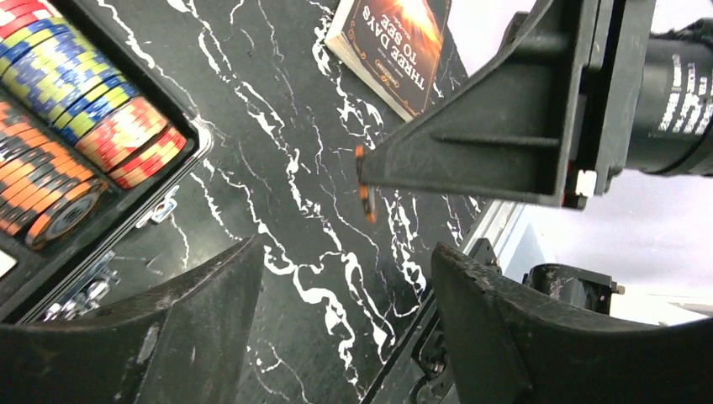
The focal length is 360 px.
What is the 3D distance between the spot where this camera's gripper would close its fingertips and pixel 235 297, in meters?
0.048

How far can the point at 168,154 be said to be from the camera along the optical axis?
0.582 ft

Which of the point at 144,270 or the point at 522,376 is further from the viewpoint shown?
the point at 144,270

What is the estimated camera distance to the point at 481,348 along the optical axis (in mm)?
95

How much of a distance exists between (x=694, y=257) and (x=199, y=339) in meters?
0.682

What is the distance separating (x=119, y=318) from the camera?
0.070 m

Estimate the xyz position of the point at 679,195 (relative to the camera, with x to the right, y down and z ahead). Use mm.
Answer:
(444, -13, 483)

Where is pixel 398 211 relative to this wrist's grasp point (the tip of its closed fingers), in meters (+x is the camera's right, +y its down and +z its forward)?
(0.053, -0.011, 0.224)

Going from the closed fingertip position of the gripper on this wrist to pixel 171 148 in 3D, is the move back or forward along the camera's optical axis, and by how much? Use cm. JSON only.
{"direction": "forward", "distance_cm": 3.0}

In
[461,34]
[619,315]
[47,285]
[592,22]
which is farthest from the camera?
[461,34]

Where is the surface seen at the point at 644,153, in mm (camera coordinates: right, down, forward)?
(126, -22, 153)

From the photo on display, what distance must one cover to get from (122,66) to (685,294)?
29.84 inches

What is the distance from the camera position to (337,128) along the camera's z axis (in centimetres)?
32.6

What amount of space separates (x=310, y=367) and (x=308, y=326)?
3.1 centimetres

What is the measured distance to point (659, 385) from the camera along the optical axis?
4.5 centimetres

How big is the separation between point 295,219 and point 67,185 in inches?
6.15

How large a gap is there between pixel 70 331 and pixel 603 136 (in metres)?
0.164

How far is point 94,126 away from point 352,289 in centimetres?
22.5

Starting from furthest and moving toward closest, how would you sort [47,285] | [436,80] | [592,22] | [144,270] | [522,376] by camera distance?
[436,80] → [144,270] → [47,285] → [592,22] → [522,376]

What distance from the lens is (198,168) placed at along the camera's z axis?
0.237 m

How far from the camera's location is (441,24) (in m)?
0.452

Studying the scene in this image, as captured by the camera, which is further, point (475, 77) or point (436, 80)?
point (436, 80)

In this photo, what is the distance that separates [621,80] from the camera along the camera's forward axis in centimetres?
13.3

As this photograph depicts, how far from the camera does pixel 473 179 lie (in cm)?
15.3

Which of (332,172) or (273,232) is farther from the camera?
(332,172)

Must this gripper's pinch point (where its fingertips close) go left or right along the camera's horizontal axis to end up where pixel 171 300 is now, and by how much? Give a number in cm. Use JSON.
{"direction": "left", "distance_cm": 3.9}

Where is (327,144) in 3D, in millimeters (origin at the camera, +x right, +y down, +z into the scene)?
(-19, -53, 316)
